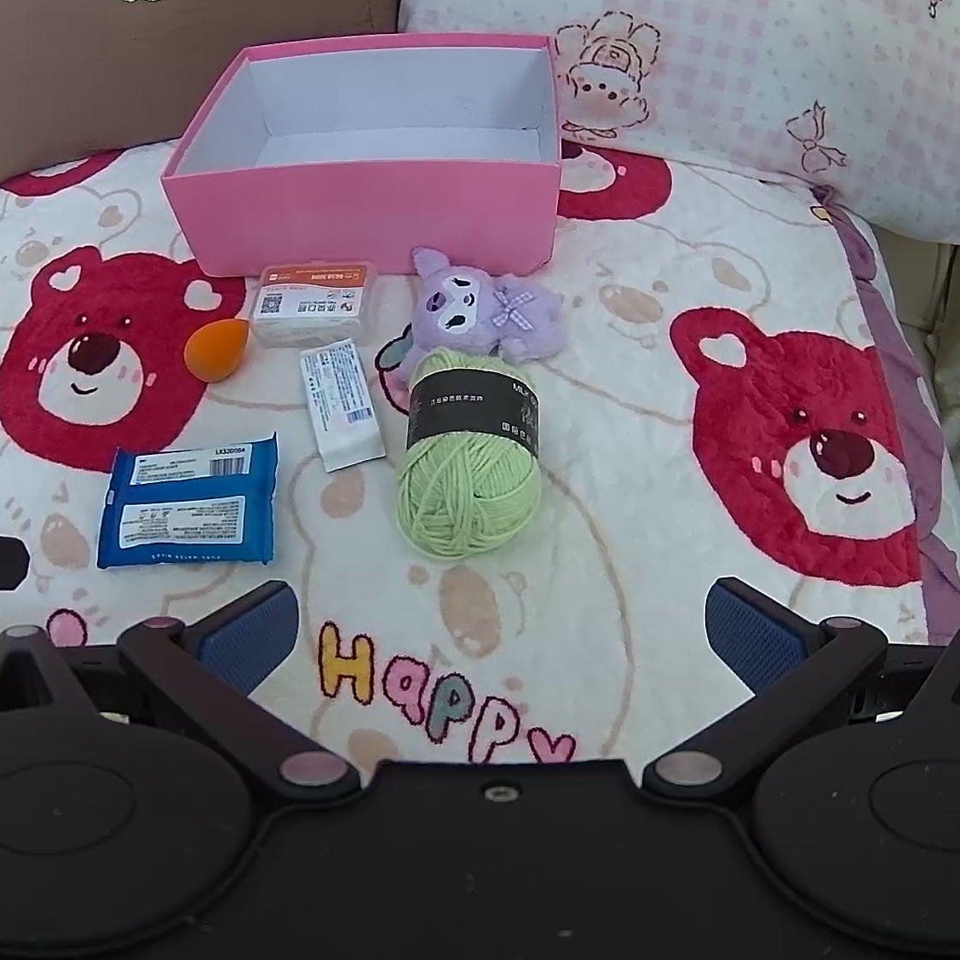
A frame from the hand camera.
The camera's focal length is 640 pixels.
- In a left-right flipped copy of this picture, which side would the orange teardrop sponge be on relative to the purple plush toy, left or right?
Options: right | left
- right
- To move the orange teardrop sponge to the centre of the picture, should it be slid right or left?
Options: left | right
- right
